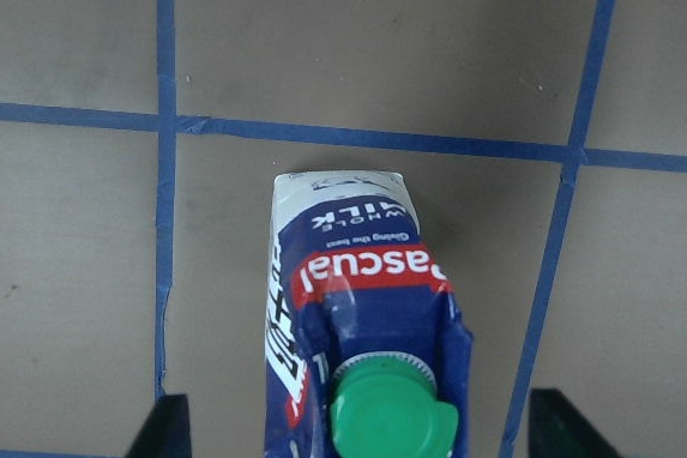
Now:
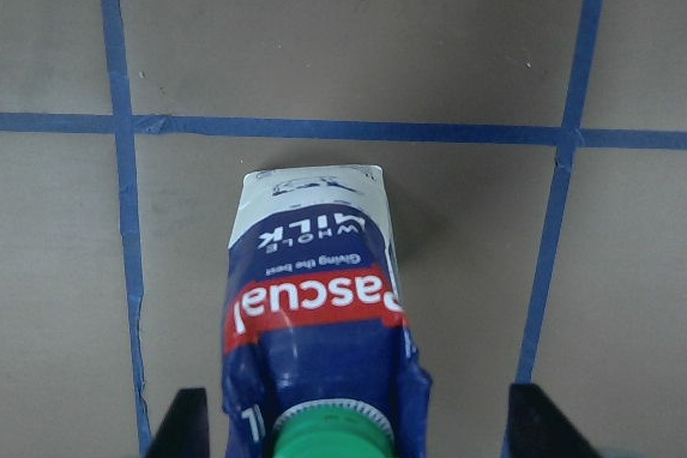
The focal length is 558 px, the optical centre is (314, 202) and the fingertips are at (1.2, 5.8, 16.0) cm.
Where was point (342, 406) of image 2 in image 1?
[395, 357]
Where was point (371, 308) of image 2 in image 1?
[420, 277]
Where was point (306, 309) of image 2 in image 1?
[364, 275]
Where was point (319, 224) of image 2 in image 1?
[367, 210]
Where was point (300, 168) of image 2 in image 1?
[329, 171]
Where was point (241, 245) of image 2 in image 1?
[292, 228]
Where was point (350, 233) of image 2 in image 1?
[397, 216]
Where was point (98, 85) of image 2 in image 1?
[147, 86]
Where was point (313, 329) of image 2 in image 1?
[371, 292]
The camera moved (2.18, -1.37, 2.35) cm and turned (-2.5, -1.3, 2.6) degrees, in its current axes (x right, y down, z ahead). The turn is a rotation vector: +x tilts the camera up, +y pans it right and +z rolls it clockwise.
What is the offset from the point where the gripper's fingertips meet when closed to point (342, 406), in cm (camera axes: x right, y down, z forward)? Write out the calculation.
Same point in image 1: (395, 357)
Lens distortion: small
Without the rotation = (395, 357) rotated by (2.5, 1.3, -2.6) degrees = (413, 328)
Shift in y = 328 - 406 = -78 px
Pixels from centre = 328 - 202 = 126 px
Depth = (focal length * move down - pixels from centre * move ahead) / shift = (558 * (-1.37) - 126 * 2.35) / (-78) = (-764.46 - 296.1) / (-78) = -1060.56 / (-78) = 13.6 cm
Right of the camera = (x - centre x) * depth / focal length = (342 - 314) * 13.6 / 558 = 0.7 cm
Down from the camera = (y - centre y) * depth / focal length = (406 - 202) * 13.6 / 558 = 5.0 cm
From the fingertips = (right, down, depth) - fingertips = (0.7, 5.0, 13.6) - (1.2, 5.8, 16.0) = (-0.5, -0.8, -2.4) cm
Between the fingers? maybe
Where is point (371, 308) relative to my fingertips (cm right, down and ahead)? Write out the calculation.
Same point in image 1: (420, 277)
Lens distortion: small
Without the rotation = (420, 277) rotated by (2.5, 1.3, -2.6) degrees = (435, 247)
Shift in x = 435 - 371 = 64 px
Pixels from centre = 435 - 314 = 121 px
Depth = (focal length * move right - pixels from centre * move ahead) / shift = (558 * 2.18 - 121 * 2.35) / 64 = (1216.44 - 284.35) / 64 = 932.09 / 64 = 14.6 cm
Right of the camera = (x - centre x) * depth / focal length = (371 - 314) * 14.6 / 558 = 1.5 cm
Down from the camera = (y - centre y) * depth / focal length = (308 - 202) * 14.6 / 558 = 2.8 cm
From the fingertips = (right, down, depth) - fingertips = (1.5, 2.8, 14.6) - (1.2, 5.8, 16.0) = (0.3, -3.0, -1.4) cm
Between the fingers? no
